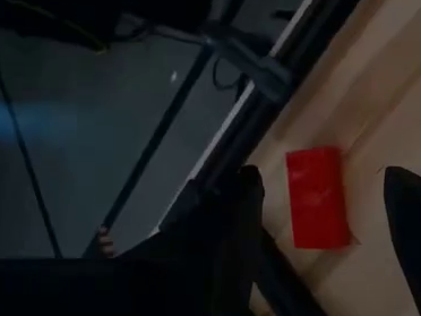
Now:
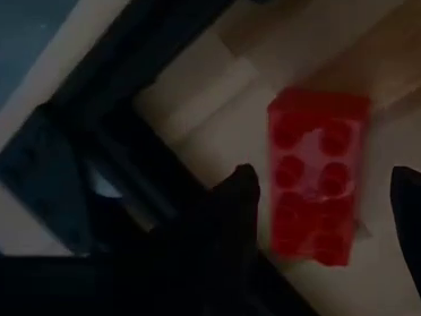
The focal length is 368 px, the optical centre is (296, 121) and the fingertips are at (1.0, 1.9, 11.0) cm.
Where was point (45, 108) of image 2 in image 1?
[191, 180]
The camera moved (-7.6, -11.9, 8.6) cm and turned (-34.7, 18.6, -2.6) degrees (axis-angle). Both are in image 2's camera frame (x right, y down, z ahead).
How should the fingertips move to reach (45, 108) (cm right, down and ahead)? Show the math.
Same point in image 1: (191, 180)
Lens distortion: small
Corrected for the turn = (191, 180) rotated by (34.7, -18.6, 2.6) degrees = (20, -79)
Parallax in y = -79 − 108 = -187 px
Pixels from centre = -79 − 121 = -200 px
Depth = (focal length × move down − pixels from centre × move ahead) / parallax = (368 × (-11.9) − (-200) × 8.6) / (-187) = (-4379.2 − (-1720)) / (-187) = -2659.2 / (-187) = 14.2 cm
Right of the camera = (x − centre x) × depth / focal length = (45 − 296) × 14.2 / 368 = -9.7 cm
Down from the camera = (y − centre y) × depth / focal length = (108 − 121) × 14.2 / 368 = -0.5 cm
From the fingertips = (right, down, depth) − fingertips = (-9.7, -0.5, 14.2) − (1.0, 1.9, 11.0) = (-10.7, -2.4, 3.2) cm
Would closing now pinch that exact spot? no
